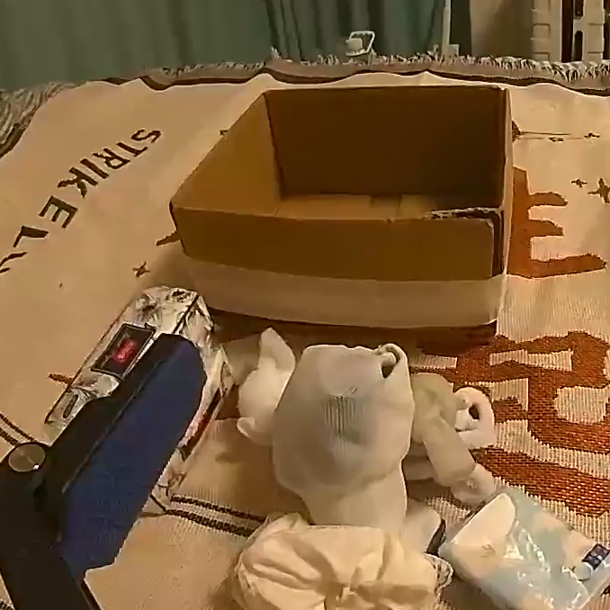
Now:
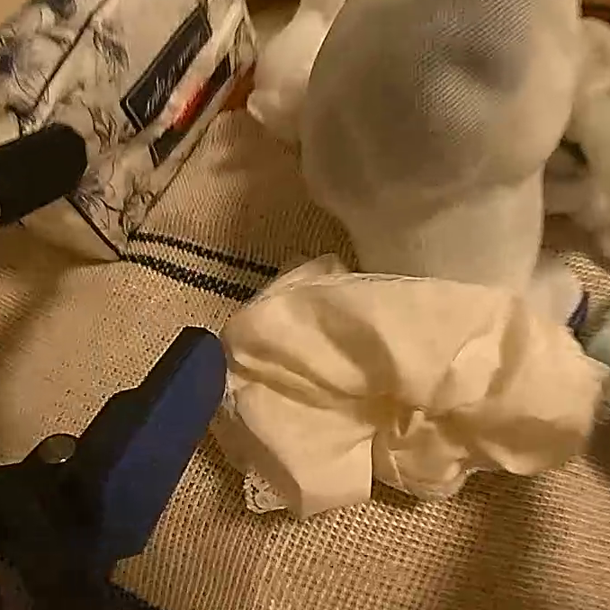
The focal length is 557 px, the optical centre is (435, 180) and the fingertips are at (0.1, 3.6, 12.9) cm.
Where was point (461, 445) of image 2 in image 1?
[370, 602]
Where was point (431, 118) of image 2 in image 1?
[334, 459]
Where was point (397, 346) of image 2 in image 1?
[332, 559]
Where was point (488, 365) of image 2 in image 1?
[376, 565]
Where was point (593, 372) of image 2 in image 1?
[431, 564]
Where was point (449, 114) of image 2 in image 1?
[342, 457]
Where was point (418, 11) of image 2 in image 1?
[322, 412]
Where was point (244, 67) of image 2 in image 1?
[228, 391]
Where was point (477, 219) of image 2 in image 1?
[363, 498]
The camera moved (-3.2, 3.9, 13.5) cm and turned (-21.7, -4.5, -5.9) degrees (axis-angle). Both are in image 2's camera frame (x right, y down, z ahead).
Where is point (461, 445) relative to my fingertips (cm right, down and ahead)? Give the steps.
In image 1: (370, 602)
Lens distortion: too large to triangulate
Depth by eye ≈ 11.1 cm
Right of the camera ≈ 0.6 cm
Down from the camera ≈ 5.8 cm
From the fingertips = (right, down, depth) - fingertips = (0.6, 5.8, 11.1) - (0.1, 3.6, 12.9) = (0.5, 2.2, -1.8) cm
Would the fingertips close on that exact spot? maybe
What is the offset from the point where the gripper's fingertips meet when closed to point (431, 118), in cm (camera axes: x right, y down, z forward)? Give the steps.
In image 1: (334, 459)
Lens distortion: too large to triangulate
Depth by eye ≈ 11.3 cm
Right of the camera = (x - centre x) × depth / focal length = (431 - 435) × 11.3 / 557 = -0.1 cm
Down from the camera = (y - centre y) × depth / focal length = (118 - 180) × 11.3 / 557 = -1.3 cm
From the fingertips = (right, down, depth) - fingertips = (-0.1, -1.3, 11.3) - (0.1, 3.6, 12.9) = (-0.2, -4.9, -1.6) cm
Would the fingertips close on that exact spot? no
